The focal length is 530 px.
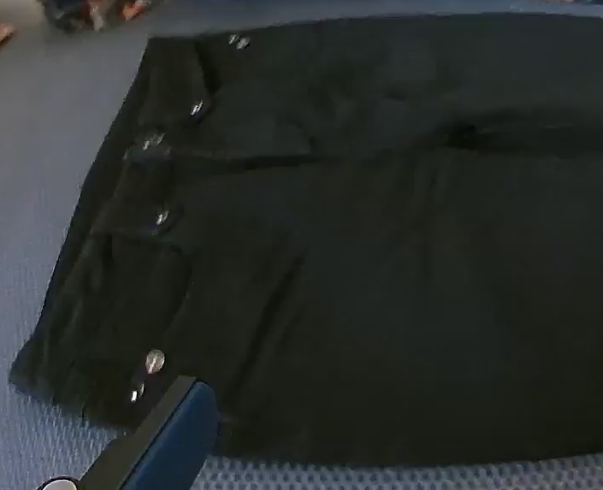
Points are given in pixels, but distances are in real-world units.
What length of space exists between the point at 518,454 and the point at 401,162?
20.1cm

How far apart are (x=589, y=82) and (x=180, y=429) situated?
395mm

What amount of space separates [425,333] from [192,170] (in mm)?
209

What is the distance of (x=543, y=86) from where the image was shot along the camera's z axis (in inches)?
14.42

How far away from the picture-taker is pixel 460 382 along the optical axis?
0.773 feet

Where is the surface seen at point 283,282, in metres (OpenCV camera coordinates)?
(-0.010, 0.021, 0.300)

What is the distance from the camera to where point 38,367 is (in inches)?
11.64

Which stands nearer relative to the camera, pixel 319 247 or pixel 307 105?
pixel 319 247

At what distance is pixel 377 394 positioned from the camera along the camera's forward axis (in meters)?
0.243

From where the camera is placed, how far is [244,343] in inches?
10.99

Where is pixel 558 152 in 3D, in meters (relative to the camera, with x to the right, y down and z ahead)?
(0.168, -0.062, 0.317)

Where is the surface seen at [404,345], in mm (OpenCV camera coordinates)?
(51, 50, 257)

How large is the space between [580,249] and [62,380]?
1.014ft

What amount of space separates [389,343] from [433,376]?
0.096ft

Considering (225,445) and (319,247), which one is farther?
(319,247)

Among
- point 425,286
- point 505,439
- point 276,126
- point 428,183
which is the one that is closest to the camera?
point 505,439

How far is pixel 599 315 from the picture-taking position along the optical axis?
23.5 cm

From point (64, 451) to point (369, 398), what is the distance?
178 millimetres

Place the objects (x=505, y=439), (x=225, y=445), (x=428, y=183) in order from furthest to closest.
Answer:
1. (x=428, y=183)
2. (x=225, y=445)
3. (x=505, y=439)

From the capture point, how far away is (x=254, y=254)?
0.318 meters

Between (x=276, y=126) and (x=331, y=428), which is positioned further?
(x=276, y=126)

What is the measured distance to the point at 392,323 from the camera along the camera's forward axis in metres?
0.267

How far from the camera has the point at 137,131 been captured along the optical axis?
0.429m
